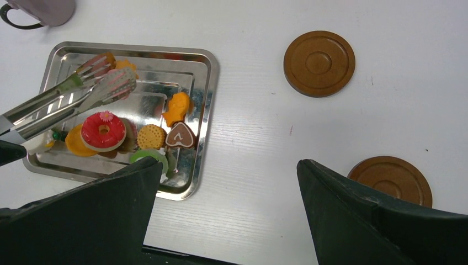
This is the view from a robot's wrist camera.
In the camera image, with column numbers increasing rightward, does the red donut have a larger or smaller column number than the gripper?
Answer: smaller
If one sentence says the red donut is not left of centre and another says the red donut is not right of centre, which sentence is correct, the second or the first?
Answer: the second
